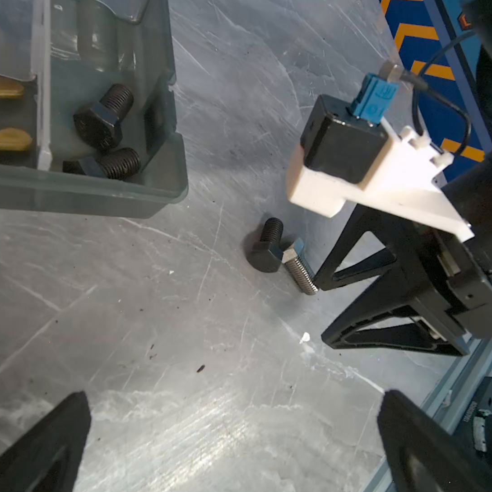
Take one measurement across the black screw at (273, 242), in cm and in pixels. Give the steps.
Real size ≈ 4.0 cm
Edge pixels: (258, 270), (283, 225)
Apparent size = sqrt((283 - 258)^2 + (270 - 225)^2) = 51 px
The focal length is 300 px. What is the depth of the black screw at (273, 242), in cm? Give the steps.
Distance from the camera = focal length * real size / apparent size = 300 * 4.0 / 51 = 23.5 cm
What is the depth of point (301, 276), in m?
0.25
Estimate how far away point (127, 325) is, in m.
0.17
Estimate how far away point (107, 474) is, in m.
0.15
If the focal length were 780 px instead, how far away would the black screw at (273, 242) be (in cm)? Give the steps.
Distance from the camera = focal length * real size / apparent size = 780 * 4.0 / 51 = 61.2 cm
